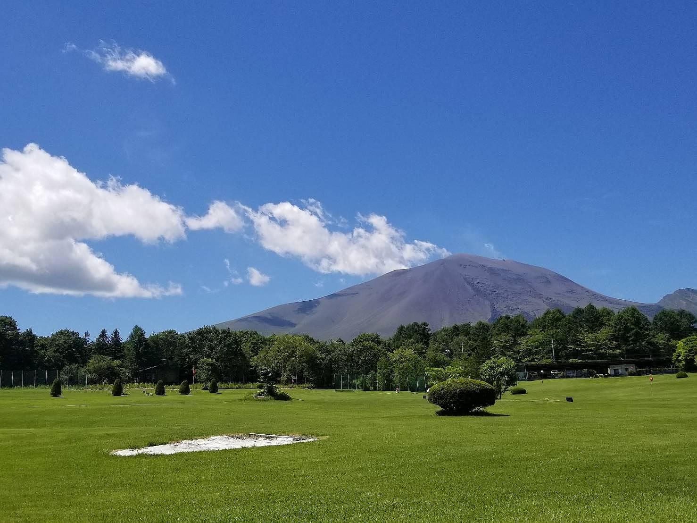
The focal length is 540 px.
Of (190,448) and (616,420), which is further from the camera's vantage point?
(616,420)

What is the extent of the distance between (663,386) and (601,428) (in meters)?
47.3

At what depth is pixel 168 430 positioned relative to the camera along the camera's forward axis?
24.0m

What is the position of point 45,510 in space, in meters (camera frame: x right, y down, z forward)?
(-6.19, 5.08, 11.05)

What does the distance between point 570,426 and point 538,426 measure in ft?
4.40

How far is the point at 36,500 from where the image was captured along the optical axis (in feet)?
39.1

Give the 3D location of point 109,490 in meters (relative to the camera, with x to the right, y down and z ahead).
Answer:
(-5.72, 5.46, 12.90)

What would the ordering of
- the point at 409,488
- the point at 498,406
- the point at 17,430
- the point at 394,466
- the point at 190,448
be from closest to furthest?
1. the point at 409,488
2. the point at 394,466
3. the point at 190,448
4. the point at 17,430
5. the point at 498,406

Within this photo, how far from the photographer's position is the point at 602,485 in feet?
39.6

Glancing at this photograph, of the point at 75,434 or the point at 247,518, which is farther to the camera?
the point at 75,434

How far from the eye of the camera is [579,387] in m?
75.2

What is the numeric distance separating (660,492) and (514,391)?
61.5 meters

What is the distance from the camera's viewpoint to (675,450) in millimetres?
16500

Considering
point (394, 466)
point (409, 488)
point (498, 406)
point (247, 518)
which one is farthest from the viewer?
point (498, 406)

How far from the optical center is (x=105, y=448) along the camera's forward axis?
1888 centimetres

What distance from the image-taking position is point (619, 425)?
24.2 meters

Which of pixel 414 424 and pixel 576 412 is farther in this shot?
pixel 576 412

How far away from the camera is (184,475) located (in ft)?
47.6

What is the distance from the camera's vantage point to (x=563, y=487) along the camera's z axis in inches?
470

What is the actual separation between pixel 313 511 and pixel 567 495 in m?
5.27

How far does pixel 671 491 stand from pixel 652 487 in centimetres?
40

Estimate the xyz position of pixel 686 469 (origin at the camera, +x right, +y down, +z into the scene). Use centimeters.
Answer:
(853, 524, 1361)

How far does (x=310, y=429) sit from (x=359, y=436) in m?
4.05
